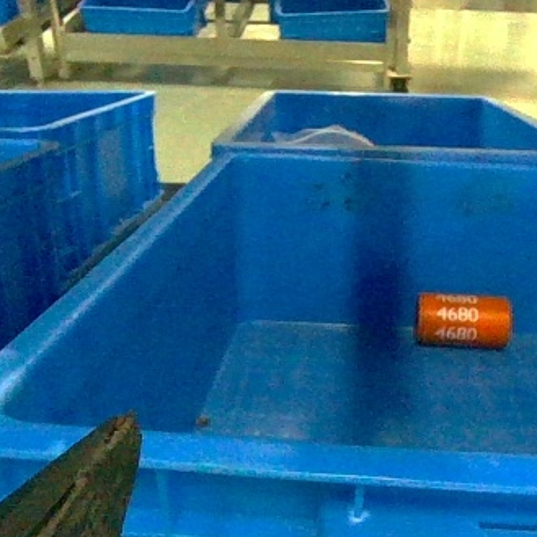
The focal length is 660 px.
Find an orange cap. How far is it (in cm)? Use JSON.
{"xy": [462, 317], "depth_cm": 56.1}
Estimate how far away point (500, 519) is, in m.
0.169
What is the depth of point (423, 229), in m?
0.574
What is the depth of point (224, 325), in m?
0.545
